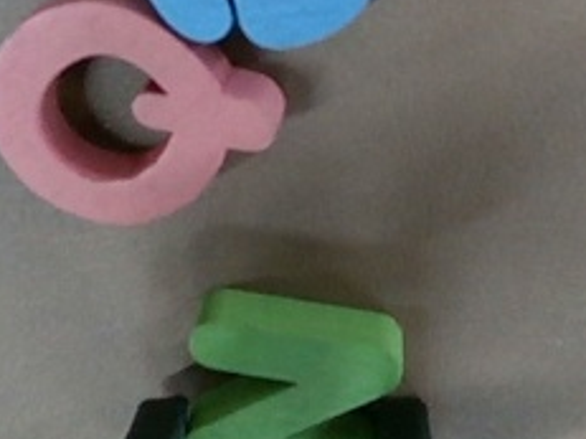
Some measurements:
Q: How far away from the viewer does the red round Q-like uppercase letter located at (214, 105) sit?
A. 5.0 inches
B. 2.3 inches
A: A
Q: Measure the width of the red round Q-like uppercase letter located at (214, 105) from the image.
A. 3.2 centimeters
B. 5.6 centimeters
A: A
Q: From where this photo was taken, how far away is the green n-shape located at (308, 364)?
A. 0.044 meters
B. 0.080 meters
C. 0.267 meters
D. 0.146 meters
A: D
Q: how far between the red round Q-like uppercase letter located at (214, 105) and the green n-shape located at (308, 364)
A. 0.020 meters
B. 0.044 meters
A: B
